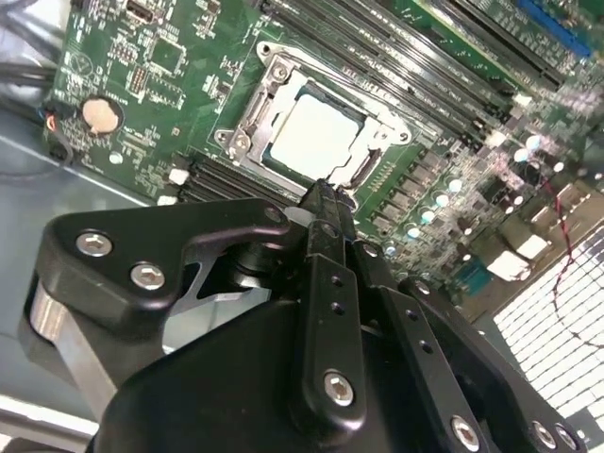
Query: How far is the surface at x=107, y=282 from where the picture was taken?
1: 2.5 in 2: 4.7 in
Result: 1
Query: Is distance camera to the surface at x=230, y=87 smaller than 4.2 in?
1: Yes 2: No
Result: 2
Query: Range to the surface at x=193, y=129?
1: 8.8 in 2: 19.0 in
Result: 1
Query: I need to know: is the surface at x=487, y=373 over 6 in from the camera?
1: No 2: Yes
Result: 1
